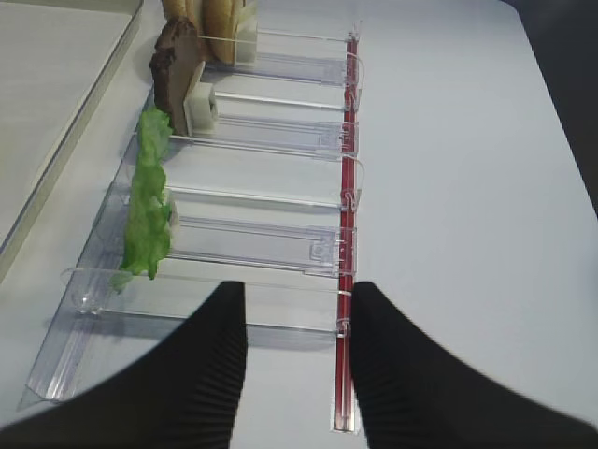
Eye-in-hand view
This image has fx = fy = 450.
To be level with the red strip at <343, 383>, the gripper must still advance 0.117 m.
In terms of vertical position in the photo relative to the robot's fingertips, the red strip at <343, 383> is further down.
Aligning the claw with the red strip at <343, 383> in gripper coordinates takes 0.027 m to the right and 0.134 m down.
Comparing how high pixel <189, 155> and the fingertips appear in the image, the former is higher.
